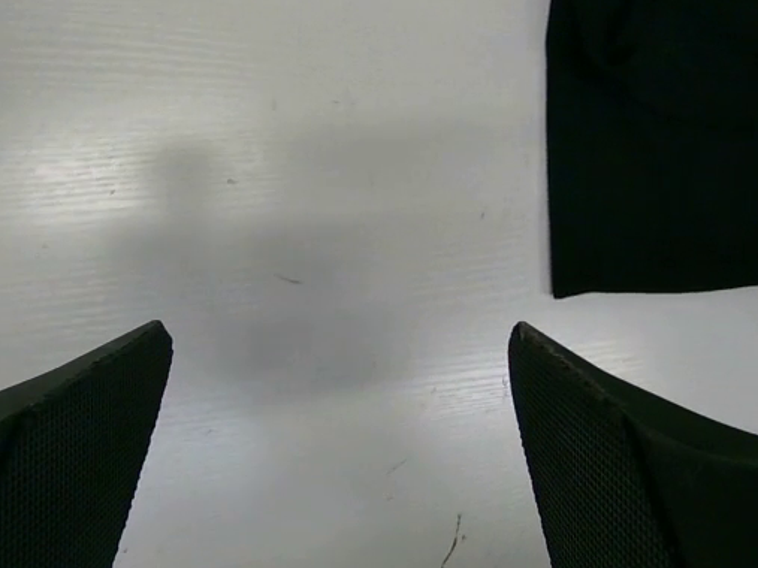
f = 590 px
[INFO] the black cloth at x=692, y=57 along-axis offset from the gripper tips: 24.1 centimetres
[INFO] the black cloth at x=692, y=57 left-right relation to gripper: Right
